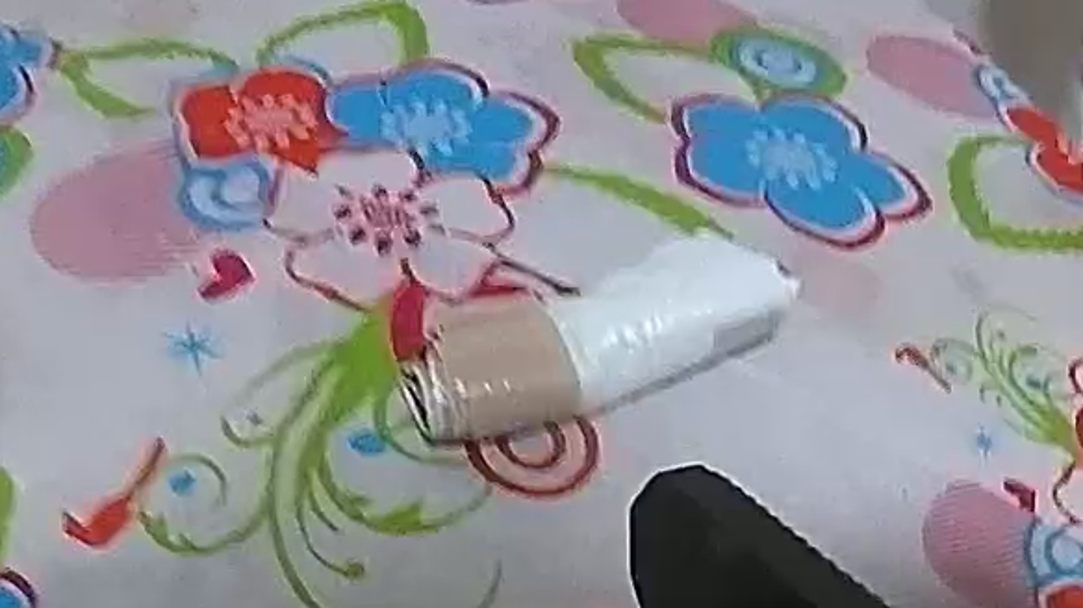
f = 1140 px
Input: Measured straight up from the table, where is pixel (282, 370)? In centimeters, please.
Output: Its height is 0.0 centimetres.
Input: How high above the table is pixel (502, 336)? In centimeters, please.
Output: Its height is 1.7 centimetres.
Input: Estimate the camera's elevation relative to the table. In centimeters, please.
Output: The camera is at 18.9 centimetres.
